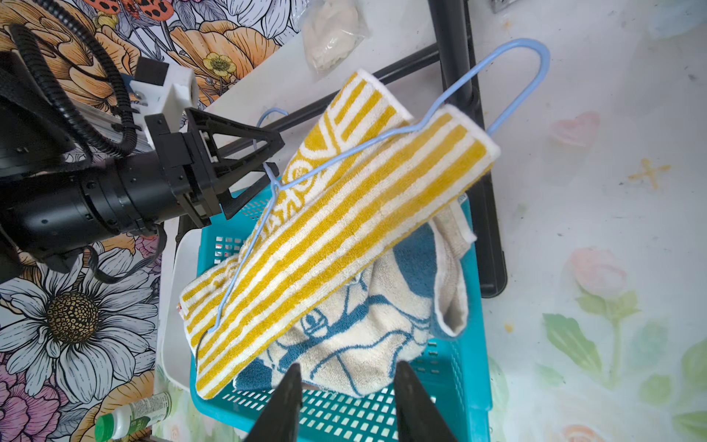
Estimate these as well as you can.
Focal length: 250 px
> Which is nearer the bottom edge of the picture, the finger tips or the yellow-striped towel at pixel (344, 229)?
the finger tips
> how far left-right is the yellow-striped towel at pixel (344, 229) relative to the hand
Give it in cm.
0.4 cm left
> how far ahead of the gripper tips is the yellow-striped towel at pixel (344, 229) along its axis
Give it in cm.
about 10.4 cm
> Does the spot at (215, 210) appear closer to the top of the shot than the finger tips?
yes
